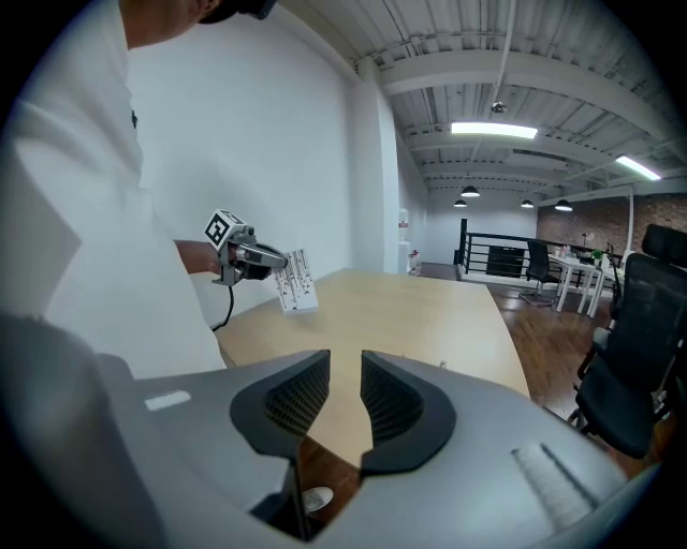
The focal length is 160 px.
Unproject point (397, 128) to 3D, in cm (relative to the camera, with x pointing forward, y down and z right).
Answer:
(222.1, -257.1, 91.3)

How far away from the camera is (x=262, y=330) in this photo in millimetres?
490

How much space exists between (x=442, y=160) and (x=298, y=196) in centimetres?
464.5

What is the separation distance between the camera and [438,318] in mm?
525

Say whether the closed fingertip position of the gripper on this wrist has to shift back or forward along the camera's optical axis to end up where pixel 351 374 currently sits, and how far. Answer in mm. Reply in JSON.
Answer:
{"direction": "forward", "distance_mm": 227}

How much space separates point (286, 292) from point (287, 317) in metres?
0.28

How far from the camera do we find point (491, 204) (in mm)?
3623

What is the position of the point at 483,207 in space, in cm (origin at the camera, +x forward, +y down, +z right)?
(375.3, -196.9, 405.6)

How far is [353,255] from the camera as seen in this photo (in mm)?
1375

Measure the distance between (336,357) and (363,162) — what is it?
4.743 feet

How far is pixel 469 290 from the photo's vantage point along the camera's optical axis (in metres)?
0.74

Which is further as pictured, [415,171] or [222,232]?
[415,171]

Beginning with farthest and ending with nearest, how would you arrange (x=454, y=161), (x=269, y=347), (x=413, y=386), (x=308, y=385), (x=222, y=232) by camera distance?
(x=454, y=161) → (x=269, y=347) → (x=222, y=232) → (x=308, y=385) → (x=413, y=386)

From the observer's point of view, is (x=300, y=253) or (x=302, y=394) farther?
(x=300, y=253)

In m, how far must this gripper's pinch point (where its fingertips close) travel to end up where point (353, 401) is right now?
0.26

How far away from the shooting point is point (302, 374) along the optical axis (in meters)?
0.08

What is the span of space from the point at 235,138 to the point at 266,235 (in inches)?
17.32

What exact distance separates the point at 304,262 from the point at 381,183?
1211 mm

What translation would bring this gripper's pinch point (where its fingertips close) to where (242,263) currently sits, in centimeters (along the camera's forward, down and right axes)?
(22.1, -7.8, -22.4)

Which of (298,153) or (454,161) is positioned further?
(454,161)

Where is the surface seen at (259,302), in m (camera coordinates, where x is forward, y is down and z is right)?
(0.674, 0.129, -0.387)

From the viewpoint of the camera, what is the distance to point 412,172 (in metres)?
3.17

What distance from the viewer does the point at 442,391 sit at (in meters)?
0.05

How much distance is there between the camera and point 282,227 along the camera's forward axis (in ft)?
2.49

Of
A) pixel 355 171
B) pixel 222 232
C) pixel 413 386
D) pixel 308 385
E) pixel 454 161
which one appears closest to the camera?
pixel 413 386

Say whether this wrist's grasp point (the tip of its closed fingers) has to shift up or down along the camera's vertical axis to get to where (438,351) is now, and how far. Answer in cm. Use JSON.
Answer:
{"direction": "down", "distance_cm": 15.4}

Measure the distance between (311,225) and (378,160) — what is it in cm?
84.6
